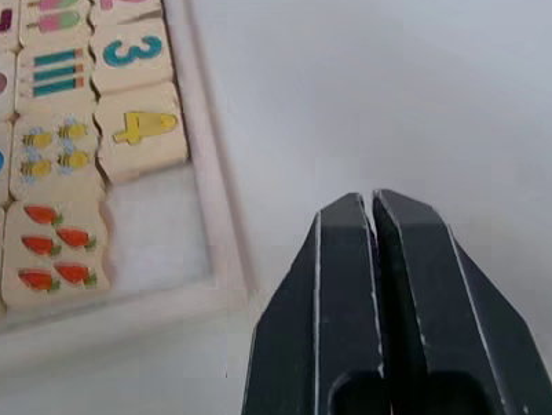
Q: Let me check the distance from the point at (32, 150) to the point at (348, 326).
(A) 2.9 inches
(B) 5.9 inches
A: B
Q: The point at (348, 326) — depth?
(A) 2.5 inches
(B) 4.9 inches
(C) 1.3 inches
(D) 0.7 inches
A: A
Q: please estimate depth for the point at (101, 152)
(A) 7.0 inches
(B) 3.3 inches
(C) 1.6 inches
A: A
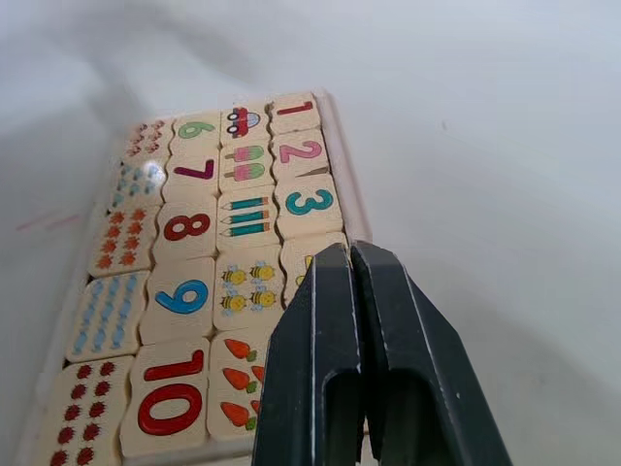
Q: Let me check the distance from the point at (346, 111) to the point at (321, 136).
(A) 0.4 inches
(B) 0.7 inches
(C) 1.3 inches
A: C
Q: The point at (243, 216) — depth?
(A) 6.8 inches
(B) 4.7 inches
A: A
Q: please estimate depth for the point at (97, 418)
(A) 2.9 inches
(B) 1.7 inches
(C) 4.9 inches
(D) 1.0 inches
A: C
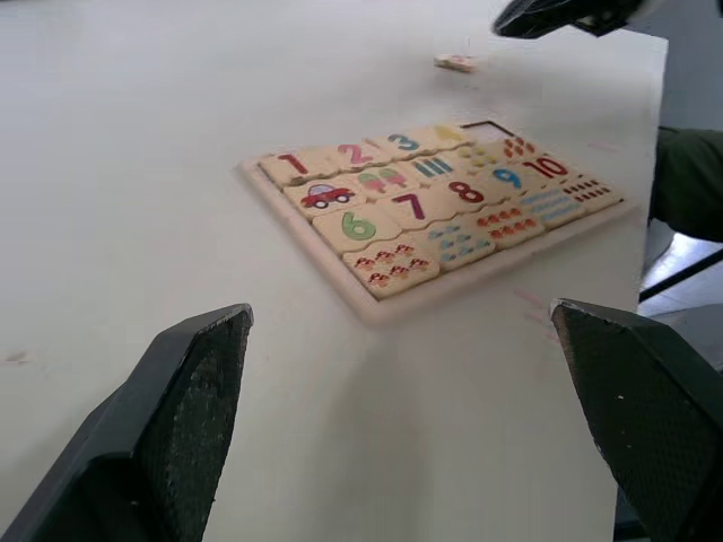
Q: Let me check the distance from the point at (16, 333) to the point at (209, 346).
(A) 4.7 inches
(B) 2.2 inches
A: A
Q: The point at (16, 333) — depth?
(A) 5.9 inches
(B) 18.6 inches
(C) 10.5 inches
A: A
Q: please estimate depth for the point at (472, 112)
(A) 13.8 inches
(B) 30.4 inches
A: A
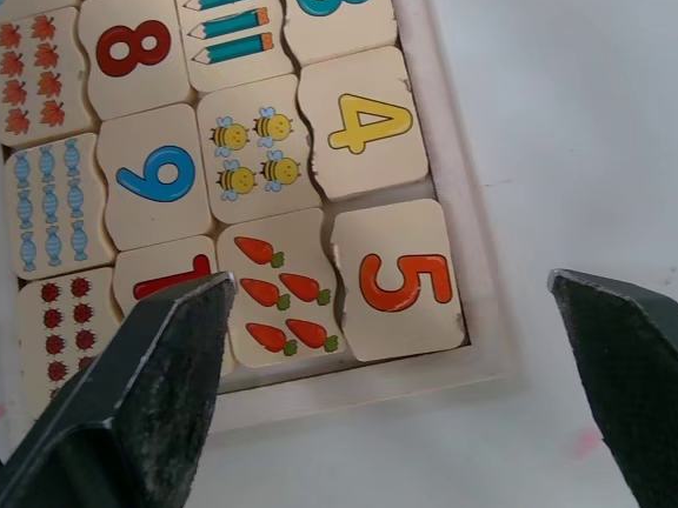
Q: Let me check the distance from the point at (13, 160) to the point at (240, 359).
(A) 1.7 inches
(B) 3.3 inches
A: B
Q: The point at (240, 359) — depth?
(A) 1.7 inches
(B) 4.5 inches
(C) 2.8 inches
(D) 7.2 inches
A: B
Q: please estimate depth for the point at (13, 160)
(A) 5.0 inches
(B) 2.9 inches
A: A
